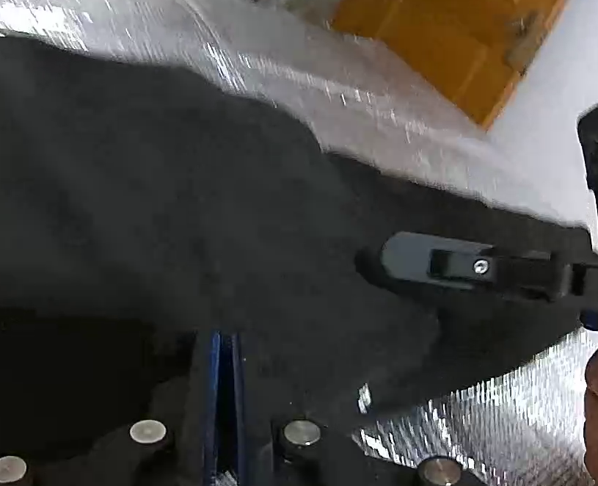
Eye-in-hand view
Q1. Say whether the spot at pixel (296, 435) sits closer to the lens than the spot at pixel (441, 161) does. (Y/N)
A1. Y

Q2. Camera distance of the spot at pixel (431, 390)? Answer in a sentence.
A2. The scene depth at the spot at pixel (431, 390) is 18.5 cm.

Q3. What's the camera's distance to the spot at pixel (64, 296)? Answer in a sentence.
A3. The distance between the camera and the spot at pixel (64, 296) comes out to 11.8 cm.

